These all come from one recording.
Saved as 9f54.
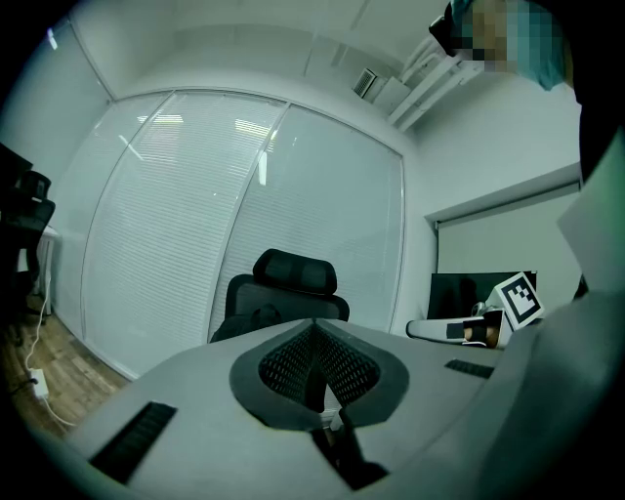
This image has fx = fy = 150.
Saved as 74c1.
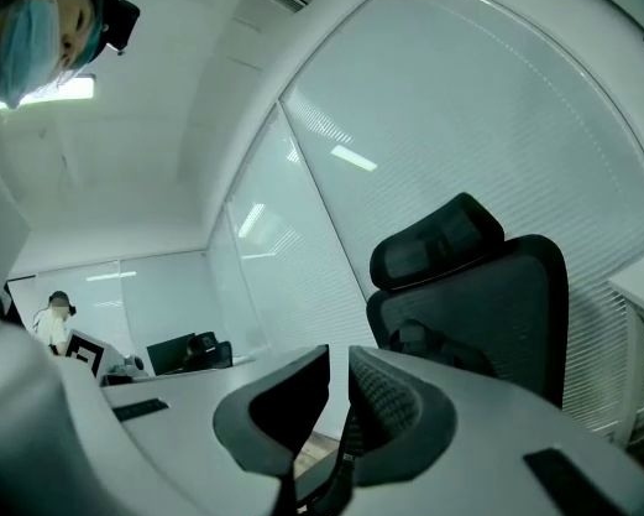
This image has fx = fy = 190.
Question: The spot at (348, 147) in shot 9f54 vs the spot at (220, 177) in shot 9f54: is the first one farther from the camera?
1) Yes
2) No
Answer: 1

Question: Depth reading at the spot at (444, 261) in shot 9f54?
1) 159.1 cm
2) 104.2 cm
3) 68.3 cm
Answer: 2

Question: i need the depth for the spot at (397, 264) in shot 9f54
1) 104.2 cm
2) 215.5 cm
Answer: 1

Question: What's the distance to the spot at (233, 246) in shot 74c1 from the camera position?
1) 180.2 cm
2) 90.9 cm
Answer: 1

